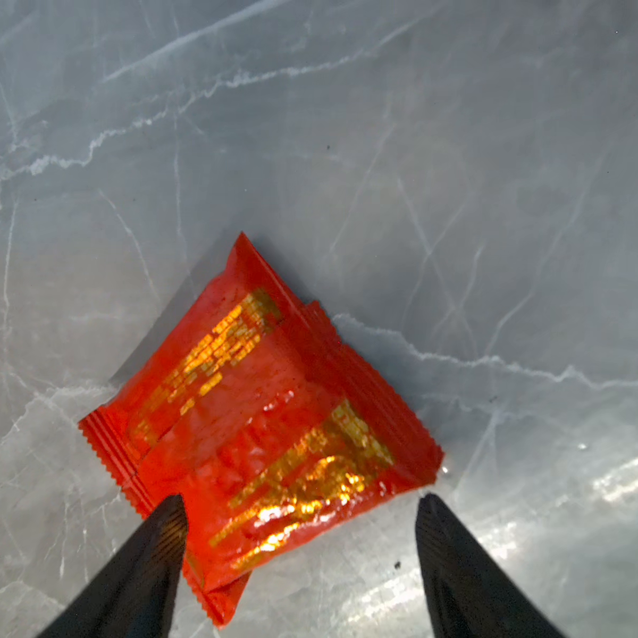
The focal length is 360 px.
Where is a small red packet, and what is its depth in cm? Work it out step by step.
Position in the image: (257, 421)
Endpoints: (179, 323), (323, 531)
Span in pixels = √((323 − 179)² + (531 − 323)²) = 253 px
Physical span ≈ 7.1 cm
Distance from the camera = focal length × physical span ÷ span in pixels = 360 × 7.1 ÷ 253 = 10.1 cm
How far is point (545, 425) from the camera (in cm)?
9.9
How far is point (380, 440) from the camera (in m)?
0.096
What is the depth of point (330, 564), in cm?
12.7
